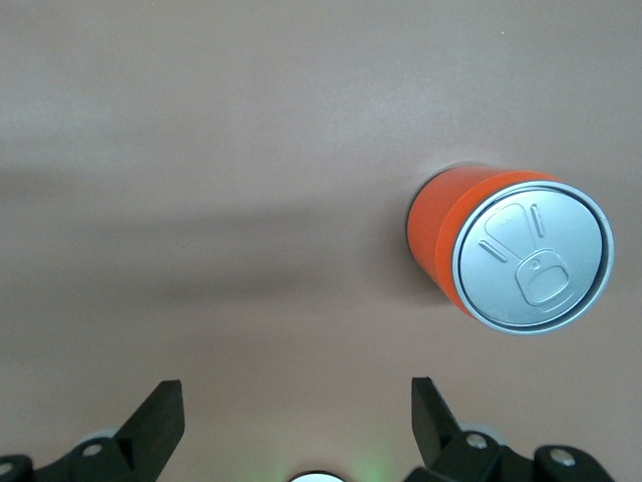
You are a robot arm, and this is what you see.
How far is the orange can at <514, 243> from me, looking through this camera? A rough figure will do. It's about 39 cm away.
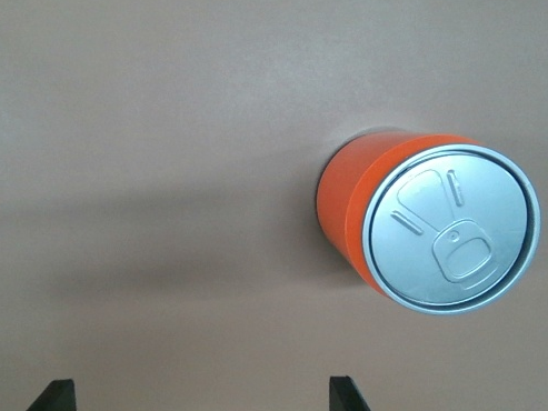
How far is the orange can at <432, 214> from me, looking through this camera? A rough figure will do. It's about 40 cm away.
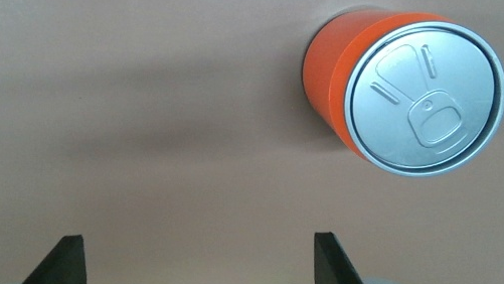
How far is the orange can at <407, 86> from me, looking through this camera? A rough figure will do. It's about 40 cm away.
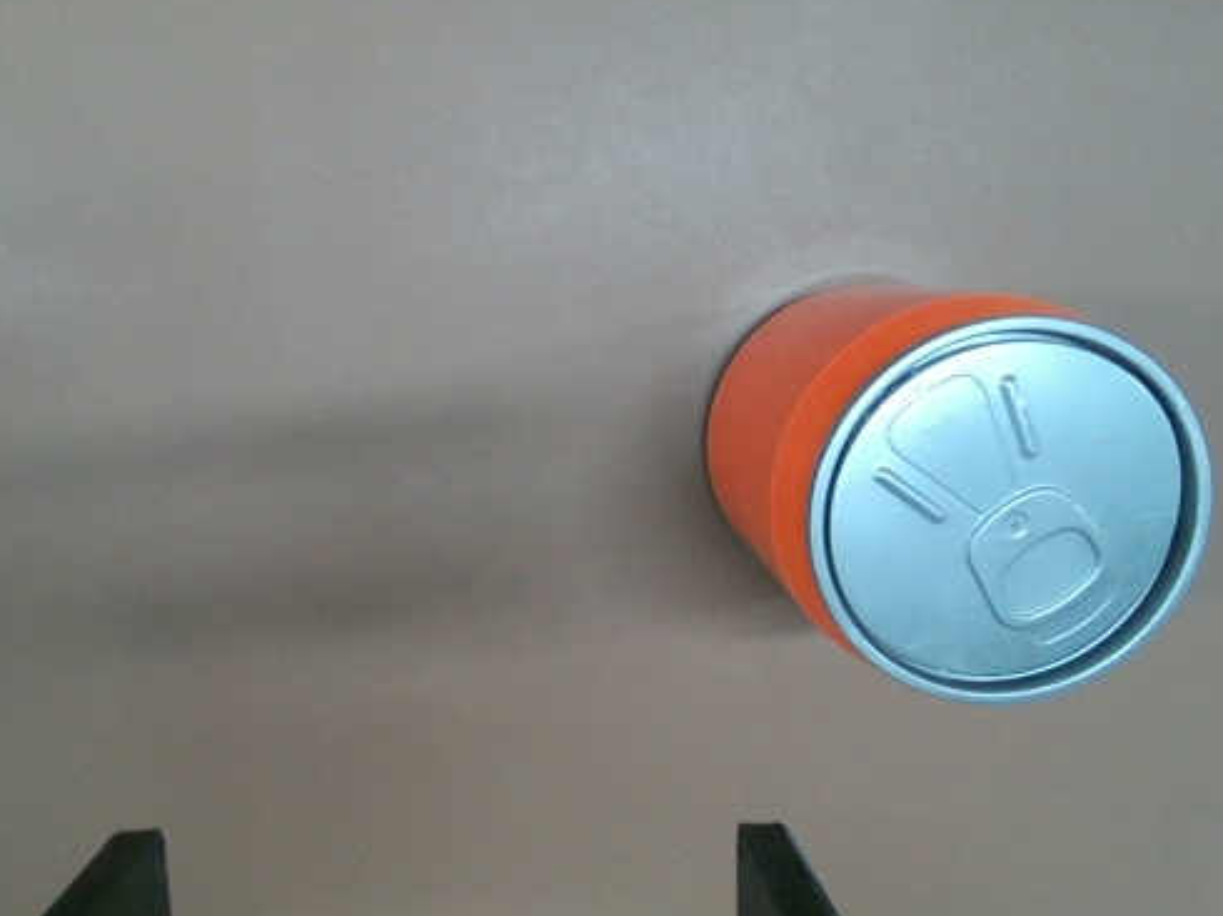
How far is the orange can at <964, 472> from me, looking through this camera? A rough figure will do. It's about 39 cm away.
